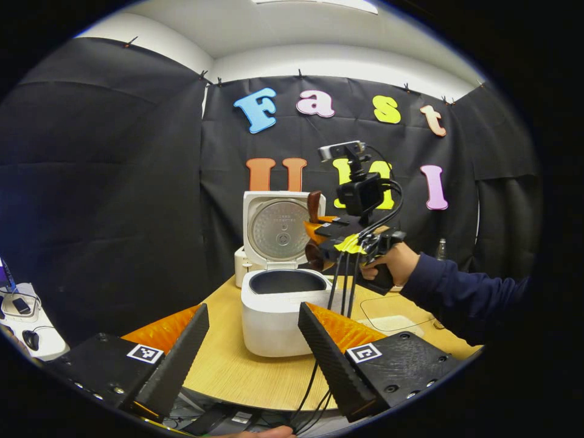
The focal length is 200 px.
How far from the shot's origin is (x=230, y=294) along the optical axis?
0.600 m

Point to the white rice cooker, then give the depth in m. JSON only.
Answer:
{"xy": [276, 316], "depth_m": 0.277}

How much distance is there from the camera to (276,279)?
1.656 feet

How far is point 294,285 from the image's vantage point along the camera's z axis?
50.4 centimetres

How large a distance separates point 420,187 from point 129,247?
1391 mm

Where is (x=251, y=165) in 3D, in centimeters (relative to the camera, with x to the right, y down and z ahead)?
(-19.5, -30.4, 92.1)

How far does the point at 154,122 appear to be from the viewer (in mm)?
589

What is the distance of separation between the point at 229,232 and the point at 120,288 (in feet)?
1.997

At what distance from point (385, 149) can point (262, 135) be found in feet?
2.182

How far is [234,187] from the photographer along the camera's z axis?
918 mm

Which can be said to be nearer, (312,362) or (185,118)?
(312,362)

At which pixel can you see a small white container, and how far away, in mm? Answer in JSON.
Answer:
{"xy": [239, 271], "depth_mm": 643}

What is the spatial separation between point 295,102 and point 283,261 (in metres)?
0.943

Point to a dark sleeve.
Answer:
[462, 295]

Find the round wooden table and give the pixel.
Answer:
[230, 371]

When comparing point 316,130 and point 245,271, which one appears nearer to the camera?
point 245,271

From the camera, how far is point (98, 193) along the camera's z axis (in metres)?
0.407

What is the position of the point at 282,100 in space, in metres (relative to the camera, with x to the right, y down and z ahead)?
(-0.021, -0.758, 0.902)

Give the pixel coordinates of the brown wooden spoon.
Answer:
(314, 205)

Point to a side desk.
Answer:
(52, 342)

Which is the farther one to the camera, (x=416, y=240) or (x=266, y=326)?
(x=416, y=240)

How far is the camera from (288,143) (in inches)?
36.27

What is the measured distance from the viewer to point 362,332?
93 millimetres
